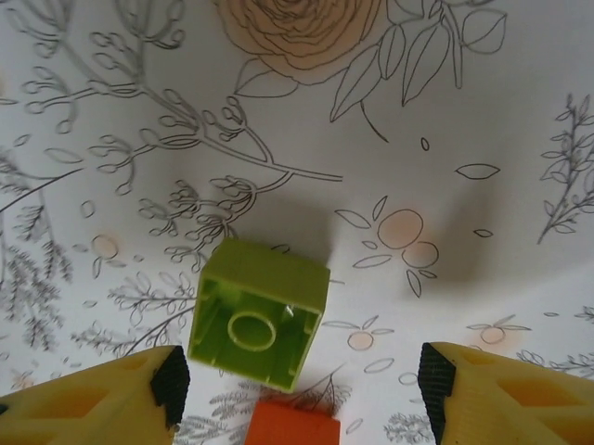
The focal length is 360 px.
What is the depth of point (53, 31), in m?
0.091
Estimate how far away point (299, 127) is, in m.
0.092
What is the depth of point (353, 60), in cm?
8.3
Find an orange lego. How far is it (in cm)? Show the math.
Position in the image: (292, 426)
Edges: (251, 423), (340, 423)
Apparent span = 340 − 251 = 89 px
Physical span ≈ 3.2 cm
Depth = focal length × physical span ÷ apparent span = 360 × 3.2 ÷ 89 = 12.9 cm
